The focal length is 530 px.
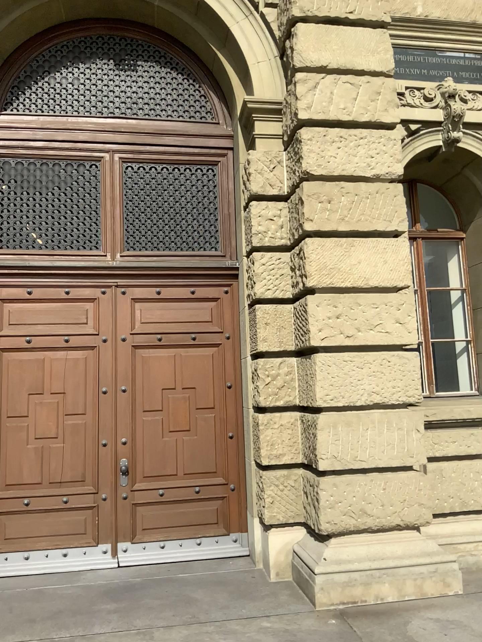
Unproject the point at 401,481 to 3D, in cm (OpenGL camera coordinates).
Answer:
(135, -140, -445)

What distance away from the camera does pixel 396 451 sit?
175 inches

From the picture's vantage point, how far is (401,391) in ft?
14.8

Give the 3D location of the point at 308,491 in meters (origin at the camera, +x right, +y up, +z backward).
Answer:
(0.61, -1.58, -4.74)

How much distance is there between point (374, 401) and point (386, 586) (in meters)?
1.43

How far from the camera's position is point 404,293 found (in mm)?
4598

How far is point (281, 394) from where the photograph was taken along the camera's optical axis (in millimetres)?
4941

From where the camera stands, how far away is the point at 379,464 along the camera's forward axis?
14.4 ft

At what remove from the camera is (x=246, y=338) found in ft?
16.3

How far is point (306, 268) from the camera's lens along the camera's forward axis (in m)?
4.73

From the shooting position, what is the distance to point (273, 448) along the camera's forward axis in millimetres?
4957

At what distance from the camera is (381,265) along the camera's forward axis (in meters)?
4.63

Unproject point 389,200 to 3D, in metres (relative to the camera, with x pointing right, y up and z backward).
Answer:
(1.32, 1.00, -4.71)

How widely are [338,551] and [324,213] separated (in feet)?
9.42

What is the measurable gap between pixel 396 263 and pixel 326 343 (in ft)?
3.06
